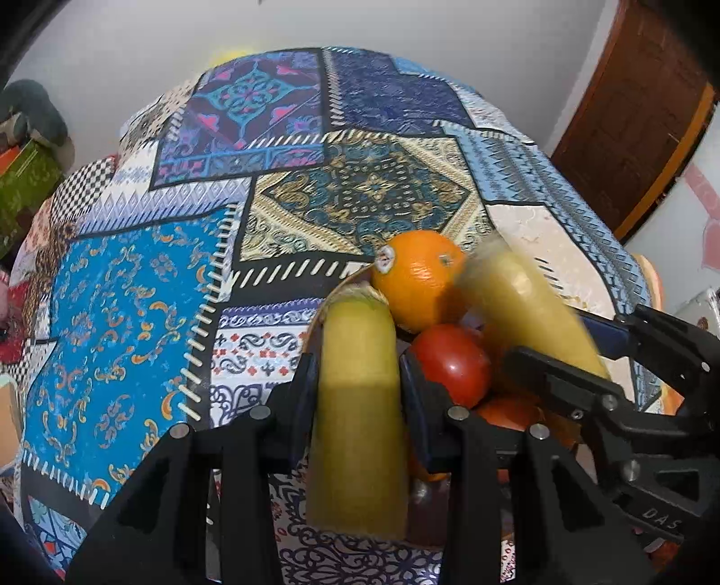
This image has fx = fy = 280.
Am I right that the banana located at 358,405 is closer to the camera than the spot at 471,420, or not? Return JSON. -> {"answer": false}
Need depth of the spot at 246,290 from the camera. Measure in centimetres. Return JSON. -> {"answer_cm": 17.4}
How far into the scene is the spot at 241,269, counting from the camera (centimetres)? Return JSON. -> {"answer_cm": 18.3}
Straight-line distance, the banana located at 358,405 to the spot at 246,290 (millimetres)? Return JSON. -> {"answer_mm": 117}
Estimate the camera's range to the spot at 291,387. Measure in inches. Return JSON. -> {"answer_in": 3.6}
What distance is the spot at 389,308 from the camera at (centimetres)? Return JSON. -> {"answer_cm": 14.9}
